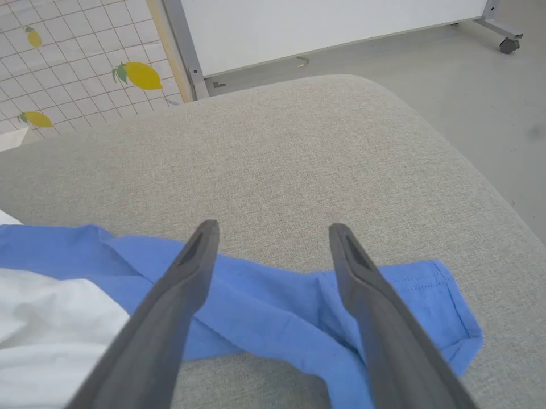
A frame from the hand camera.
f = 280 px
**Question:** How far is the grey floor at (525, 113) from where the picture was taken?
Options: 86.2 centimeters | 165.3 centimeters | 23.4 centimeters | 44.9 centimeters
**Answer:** 86.2 centimeters

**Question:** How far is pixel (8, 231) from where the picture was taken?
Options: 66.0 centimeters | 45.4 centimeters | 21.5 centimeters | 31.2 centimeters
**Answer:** 21.5 centimeters

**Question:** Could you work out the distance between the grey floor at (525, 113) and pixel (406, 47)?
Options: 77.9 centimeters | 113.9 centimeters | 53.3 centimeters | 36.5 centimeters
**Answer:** 53.3 centimeters

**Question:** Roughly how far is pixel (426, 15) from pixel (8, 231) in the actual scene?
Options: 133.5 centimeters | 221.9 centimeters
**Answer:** 133.5 centimeters

